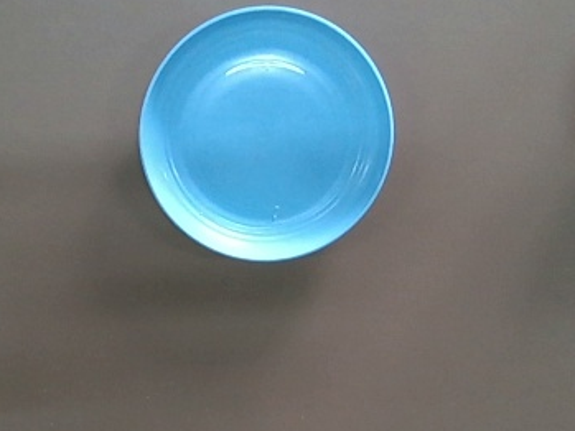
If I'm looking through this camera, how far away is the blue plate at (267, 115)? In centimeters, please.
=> 51.0 centimeters
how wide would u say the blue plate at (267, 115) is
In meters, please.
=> 0.196 meters
